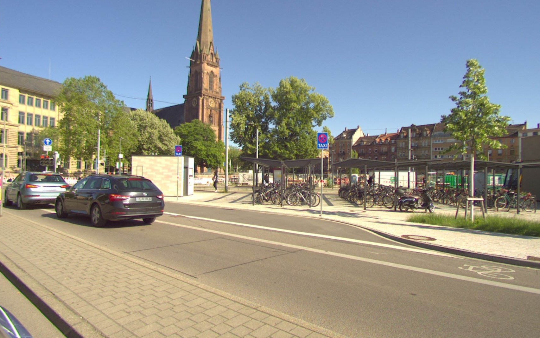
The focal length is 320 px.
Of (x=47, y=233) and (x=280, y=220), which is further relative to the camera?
(x=280, y=220)

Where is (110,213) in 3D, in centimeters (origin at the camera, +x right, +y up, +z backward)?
(-414, -111, -806)

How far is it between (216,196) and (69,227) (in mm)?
15820

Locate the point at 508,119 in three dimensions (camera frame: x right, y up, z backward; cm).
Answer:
(792, 159, -1072)

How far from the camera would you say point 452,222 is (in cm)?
1099

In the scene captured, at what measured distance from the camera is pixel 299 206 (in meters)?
17.5

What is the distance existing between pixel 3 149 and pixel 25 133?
17.1 metres

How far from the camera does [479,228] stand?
1040cm

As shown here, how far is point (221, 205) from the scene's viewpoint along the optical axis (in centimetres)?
1649

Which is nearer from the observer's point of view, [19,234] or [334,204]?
[19,234]

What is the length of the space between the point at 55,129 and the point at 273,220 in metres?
66.0

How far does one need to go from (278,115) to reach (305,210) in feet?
151

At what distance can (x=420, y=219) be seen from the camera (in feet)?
39.4

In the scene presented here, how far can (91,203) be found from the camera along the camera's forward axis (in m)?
8.75

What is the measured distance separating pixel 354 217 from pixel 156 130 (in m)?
64.8

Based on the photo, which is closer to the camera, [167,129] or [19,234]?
[19,234]

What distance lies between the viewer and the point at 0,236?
21.8 feet

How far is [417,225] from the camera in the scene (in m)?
10.6

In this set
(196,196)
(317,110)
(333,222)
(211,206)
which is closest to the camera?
(333,222)

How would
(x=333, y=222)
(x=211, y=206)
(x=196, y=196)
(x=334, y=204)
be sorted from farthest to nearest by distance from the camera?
(x=196, y=196) > (x=334, y=204) > (x=211, y=206) > (x=333, y=222)

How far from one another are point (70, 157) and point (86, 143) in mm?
12317

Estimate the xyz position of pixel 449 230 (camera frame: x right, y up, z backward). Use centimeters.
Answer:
(539, -179, -969)

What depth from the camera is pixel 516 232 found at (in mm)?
9525
